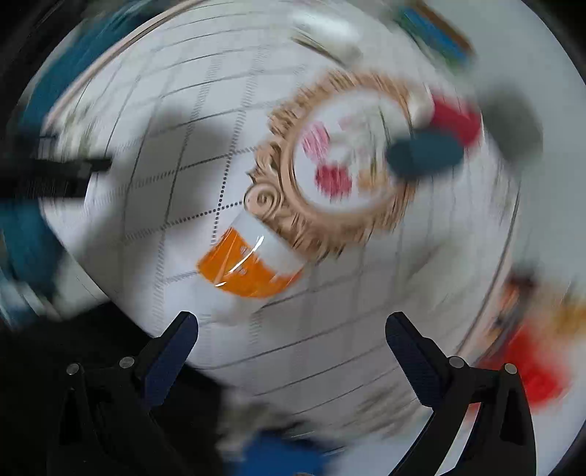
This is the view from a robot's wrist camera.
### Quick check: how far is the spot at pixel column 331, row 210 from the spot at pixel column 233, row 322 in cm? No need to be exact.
18

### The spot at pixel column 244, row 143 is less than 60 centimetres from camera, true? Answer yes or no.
Yes.

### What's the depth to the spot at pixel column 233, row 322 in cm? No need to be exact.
25

